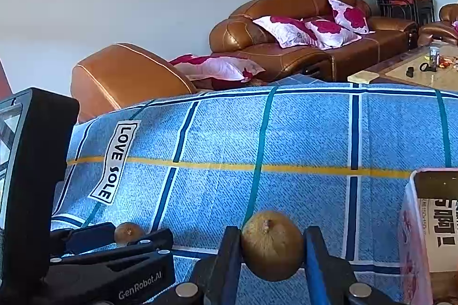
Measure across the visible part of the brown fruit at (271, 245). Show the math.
Physical size: about 2.9 cm
Edges: (271, 210), (273, 282)
Apparent size = sqrt((273 - 271)^2 + (282 - 210)^2) = 72 px
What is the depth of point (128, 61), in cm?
95.7
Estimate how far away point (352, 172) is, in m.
0.219
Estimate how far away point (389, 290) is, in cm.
15.1
